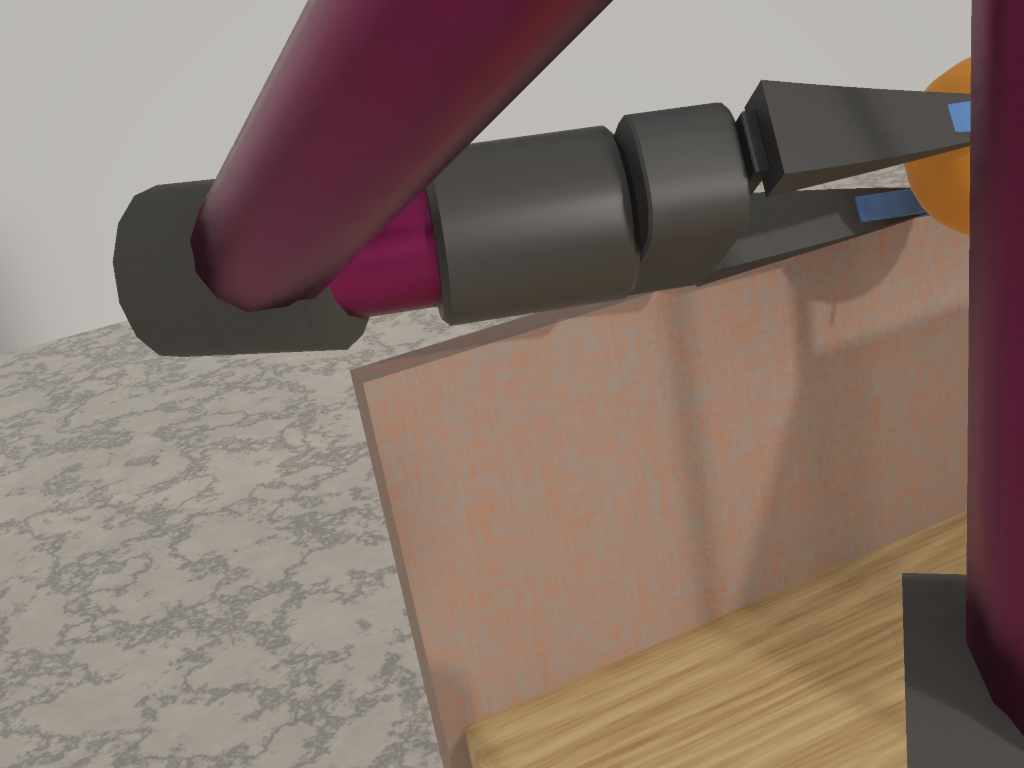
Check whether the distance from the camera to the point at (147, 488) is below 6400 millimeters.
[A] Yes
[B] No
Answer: [A]
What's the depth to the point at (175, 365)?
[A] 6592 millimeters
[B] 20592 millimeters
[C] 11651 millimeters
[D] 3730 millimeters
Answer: [D]
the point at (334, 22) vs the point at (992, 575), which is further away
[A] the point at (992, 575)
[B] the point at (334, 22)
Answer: [B]
